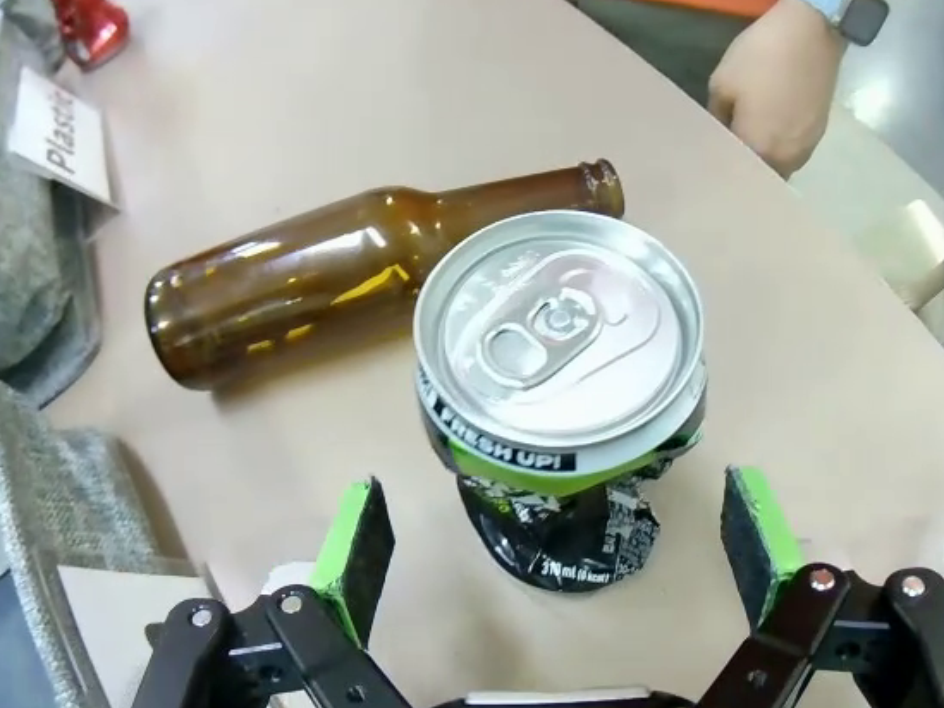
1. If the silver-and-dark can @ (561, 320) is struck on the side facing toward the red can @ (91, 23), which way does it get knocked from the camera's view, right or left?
right
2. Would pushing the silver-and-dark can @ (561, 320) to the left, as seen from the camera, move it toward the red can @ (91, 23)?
yes
